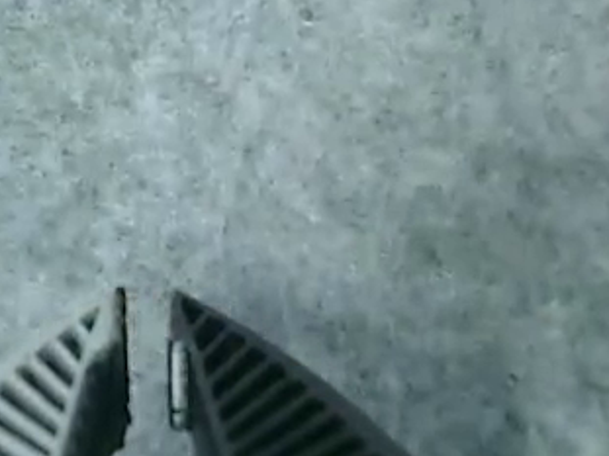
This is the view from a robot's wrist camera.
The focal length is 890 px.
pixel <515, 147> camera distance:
18 centimeters
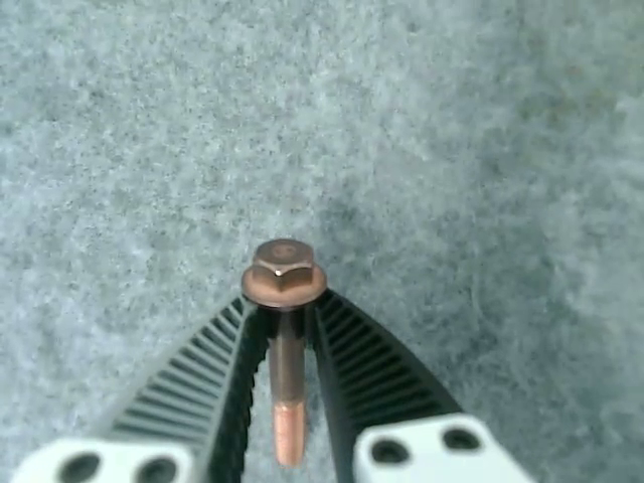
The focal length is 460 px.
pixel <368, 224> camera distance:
15 centimeters
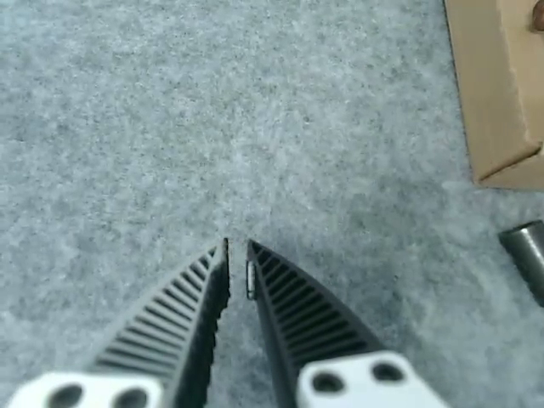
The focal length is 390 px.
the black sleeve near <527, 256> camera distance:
16 centimeters
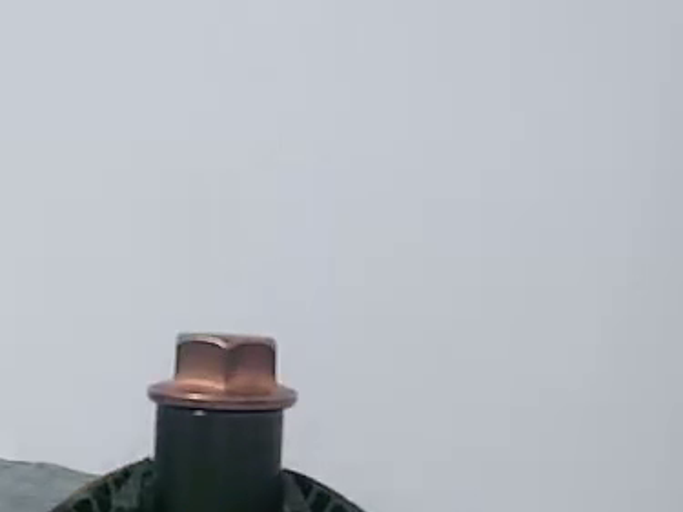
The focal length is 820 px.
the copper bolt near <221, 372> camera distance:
11 centimeters
